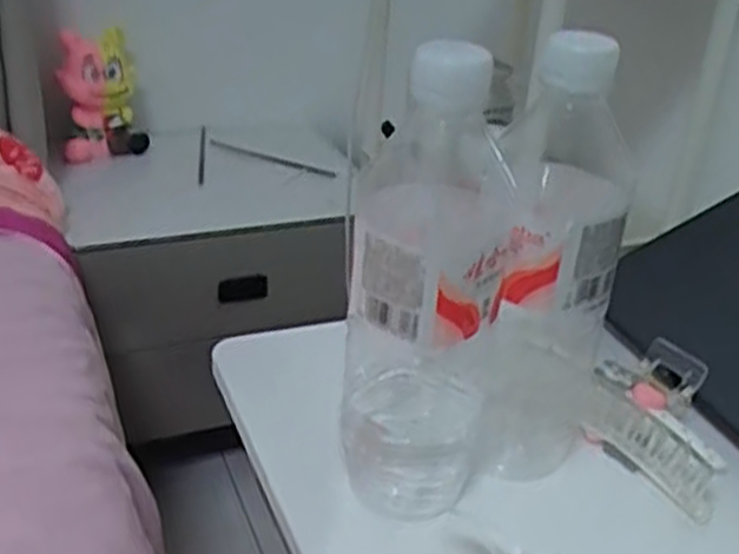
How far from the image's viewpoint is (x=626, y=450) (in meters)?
0.496

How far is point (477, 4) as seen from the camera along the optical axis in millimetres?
1038

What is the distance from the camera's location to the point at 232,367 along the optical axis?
1.929 ft

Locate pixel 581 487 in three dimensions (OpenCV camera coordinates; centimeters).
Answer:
(11.4, 11.4, 49.4)

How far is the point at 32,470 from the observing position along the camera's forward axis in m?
0.686

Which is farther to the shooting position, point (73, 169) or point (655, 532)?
point (73, 169)

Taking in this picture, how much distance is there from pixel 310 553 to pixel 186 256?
23.71 inches

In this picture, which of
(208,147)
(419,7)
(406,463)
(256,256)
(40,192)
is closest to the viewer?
(406,463)

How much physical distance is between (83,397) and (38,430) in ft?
0.332

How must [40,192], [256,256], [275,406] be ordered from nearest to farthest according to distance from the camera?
[275,406]
[40,192]
[256,256]

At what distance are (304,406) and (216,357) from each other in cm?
10.1

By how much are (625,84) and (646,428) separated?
38.4 cm

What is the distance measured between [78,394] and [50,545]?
20.0 cm

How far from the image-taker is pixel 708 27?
30.14 inches

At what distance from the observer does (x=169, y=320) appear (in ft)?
4.118

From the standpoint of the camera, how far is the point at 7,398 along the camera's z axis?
76.8 cm

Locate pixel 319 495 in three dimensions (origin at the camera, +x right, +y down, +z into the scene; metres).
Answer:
(-0.039, 0.171, 0.711)

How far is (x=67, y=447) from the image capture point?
721 millimetres

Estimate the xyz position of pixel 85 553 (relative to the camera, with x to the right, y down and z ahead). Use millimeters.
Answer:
(-202, 197, 645)

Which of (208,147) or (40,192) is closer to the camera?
(40,192)

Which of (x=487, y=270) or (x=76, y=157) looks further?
(x=76, y=157)

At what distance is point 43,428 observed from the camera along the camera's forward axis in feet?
2.408

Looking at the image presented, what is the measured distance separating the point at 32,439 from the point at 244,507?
68.9cm
